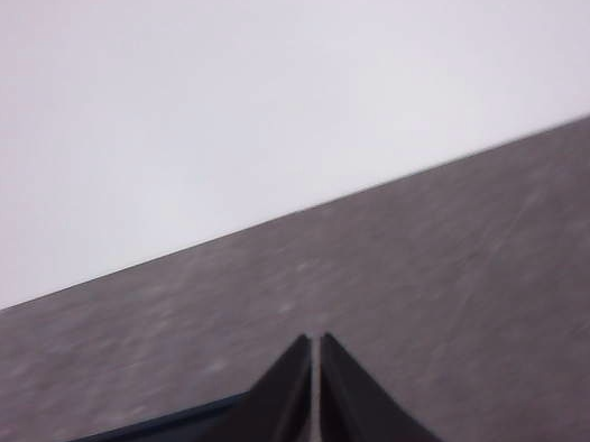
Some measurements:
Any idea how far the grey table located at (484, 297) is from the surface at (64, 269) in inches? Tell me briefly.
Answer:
They're about 25.4 in apart.
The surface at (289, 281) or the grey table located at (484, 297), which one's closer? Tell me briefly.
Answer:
That's the grey table located at (484, 297).
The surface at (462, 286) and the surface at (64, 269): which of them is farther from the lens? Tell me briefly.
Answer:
The surface at (64, 269) is more distant.
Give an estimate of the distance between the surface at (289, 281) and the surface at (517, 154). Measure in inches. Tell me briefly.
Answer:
The distance is about 13.7 in.
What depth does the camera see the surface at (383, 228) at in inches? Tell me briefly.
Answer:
Estimated at 23.3 in.
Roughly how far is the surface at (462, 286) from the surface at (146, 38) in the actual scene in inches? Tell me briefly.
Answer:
They're about 20.0 in apart.
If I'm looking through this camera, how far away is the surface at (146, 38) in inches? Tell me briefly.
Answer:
Around 26.5 in.
